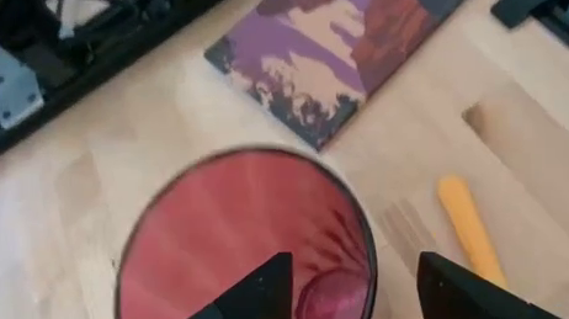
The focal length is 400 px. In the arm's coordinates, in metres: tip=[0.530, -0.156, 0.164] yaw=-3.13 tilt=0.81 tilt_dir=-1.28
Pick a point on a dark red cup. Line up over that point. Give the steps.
Dark red cup: pixel (192, 256)
Spot straight below the gripper: (368, 289)
Offset right in the image ≈ -0.065 m
Offset up in the image ≈ 0.016 m
Image right, in the arm's axes = (cos(yaw), sin(yaw)) = (cos(-3.13), sin(-3.13)) = (-1.000, -0.012)
Image up, in the arm's axes = (-sin(yaw), cos(yaw)) = (0.012, -1.000)
Move = offset right × image right + offset up × image up = -0.065 × (-1.000, -0.012) + 0.016 × (0.012, -1.000) = (0.065, -0.015) m
New position = tip + move = (0.530, -0.156) + (0.065, -0.015) = (0.595, -0.171) m
Distance to move = √(0.065² + (-0.015)²) = 0.067 m
Already lined up (within 0.02 m)? 0.067 ≥ 0.02, so no
